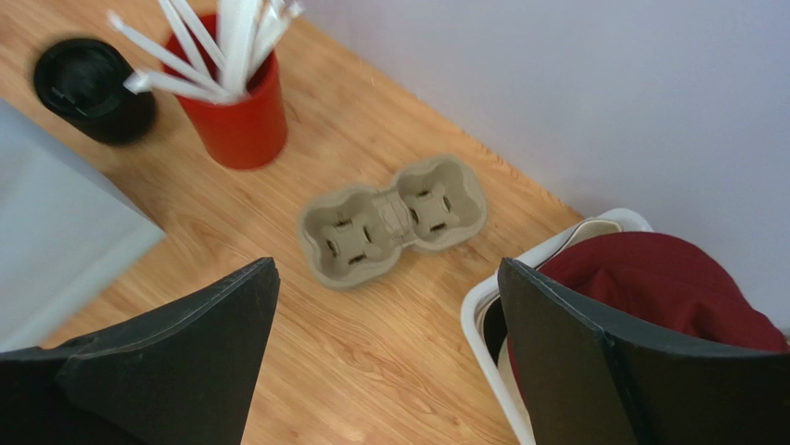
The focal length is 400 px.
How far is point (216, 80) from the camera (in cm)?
44.0
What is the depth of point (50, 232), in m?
0.32
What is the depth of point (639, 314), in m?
0.32
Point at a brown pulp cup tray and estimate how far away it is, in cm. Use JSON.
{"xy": [365, 222], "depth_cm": 47.5}
